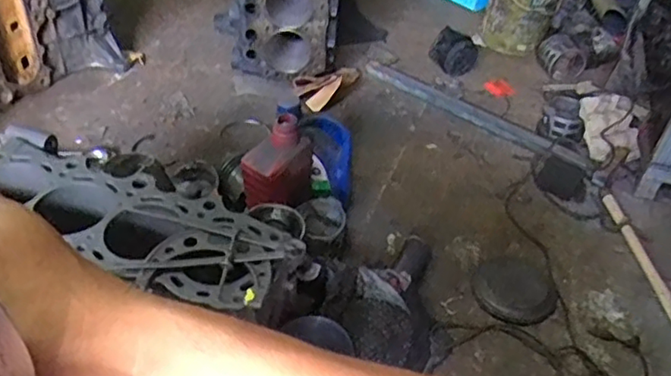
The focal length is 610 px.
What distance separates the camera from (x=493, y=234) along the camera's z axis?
3.535 ft

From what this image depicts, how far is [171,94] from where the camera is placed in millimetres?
1350

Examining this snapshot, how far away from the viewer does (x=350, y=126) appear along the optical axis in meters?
1.26

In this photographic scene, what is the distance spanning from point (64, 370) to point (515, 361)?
0.76 m

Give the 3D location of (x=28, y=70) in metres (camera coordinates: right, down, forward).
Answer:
(-0.657, -0.251, 1.301)

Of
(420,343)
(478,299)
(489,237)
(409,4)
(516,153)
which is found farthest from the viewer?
(409,4)

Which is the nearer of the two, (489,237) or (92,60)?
(489,237)

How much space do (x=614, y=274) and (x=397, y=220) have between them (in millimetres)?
374

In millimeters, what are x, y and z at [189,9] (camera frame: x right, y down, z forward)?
(-400, -490, 1664)

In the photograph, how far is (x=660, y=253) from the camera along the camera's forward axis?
1031mm

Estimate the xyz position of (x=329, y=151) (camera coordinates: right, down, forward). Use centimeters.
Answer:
(-1.1, -6.1, 102.6)

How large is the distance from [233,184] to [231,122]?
298 millimetres

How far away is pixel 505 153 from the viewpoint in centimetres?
123.7

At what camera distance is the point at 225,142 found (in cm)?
121.7

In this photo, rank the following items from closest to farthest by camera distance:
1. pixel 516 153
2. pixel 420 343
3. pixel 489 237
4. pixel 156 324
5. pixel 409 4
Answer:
pixel 156 324 → pixel 420 343 → pixel 489 237 → pixel 516 153 → pixel 409 4

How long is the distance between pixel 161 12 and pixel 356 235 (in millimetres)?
946

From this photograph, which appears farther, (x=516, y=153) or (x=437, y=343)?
(x=516, y=153)

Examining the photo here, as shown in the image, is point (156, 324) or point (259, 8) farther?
point (259, 8)

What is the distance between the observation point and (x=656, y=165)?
1097mm

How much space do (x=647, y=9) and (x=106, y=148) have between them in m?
1.29

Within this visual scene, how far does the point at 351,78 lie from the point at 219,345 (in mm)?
1181

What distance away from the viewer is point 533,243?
1.05 metres

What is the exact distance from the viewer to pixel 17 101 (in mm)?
1299
